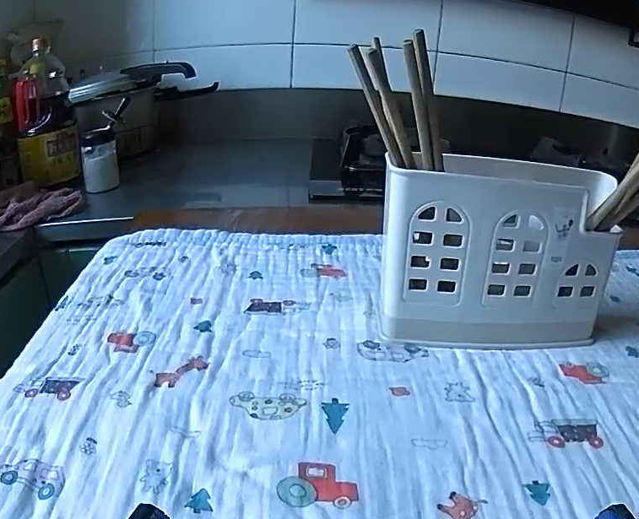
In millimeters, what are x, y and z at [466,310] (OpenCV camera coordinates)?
(115, 39, 397)

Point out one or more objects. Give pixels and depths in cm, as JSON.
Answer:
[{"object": "printed cloth", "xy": [293, 426], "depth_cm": 32.0}, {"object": "white utensil holder", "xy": [500, 253], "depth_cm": 37.3}]

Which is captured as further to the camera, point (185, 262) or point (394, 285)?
point (185, 262)

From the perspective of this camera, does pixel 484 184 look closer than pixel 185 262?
Yes

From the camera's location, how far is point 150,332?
0.43 m

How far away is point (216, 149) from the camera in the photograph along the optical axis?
1106 mm

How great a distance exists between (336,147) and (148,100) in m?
0.41

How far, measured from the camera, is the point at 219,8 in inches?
43.24

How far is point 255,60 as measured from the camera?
3.785 ft

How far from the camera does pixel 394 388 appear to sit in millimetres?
352

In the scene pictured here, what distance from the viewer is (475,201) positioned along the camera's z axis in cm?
35.8

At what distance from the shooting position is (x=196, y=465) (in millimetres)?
290

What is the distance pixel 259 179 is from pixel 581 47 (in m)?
0.86

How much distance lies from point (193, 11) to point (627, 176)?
1.06 meters

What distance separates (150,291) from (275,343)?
0.521 feet

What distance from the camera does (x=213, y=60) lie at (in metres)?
1.15

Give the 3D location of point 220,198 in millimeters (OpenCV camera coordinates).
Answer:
(-153, -97, 797)

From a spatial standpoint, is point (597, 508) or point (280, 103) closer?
point (597, 508)
